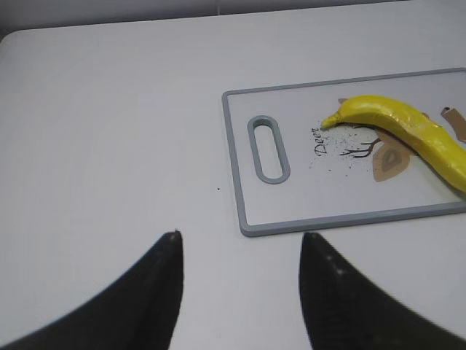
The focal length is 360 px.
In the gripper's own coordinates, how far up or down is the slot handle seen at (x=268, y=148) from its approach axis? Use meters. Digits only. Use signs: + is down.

0.059

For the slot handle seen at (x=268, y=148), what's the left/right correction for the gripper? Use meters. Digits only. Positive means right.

0.037

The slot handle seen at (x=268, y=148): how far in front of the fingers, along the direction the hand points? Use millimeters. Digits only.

301

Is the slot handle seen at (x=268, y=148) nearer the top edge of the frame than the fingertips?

yes

